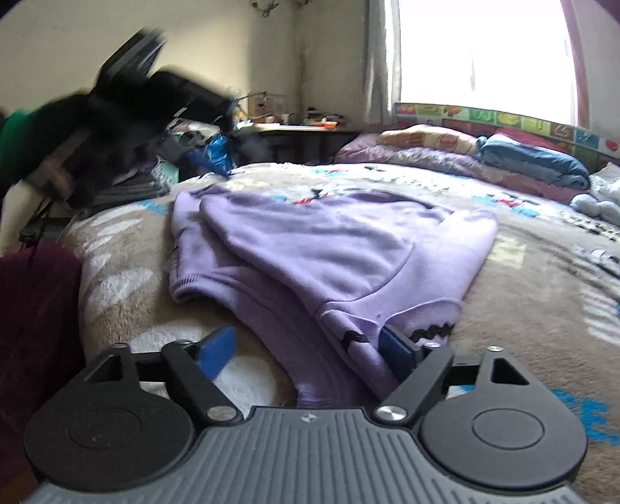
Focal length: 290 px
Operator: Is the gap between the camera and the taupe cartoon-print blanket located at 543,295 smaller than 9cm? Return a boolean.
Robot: False
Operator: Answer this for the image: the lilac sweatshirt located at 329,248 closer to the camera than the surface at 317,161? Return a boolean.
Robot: True
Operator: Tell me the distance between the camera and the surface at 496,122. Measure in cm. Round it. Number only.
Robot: 129
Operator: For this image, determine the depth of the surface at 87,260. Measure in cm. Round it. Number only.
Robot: 29
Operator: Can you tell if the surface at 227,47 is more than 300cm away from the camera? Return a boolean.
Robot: False
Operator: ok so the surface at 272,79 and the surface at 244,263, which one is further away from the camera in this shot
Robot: surface at 272,79
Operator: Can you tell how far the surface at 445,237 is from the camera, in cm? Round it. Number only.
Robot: 27
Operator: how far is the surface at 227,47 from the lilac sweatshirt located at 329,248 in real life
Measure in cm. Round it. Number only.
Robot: 228
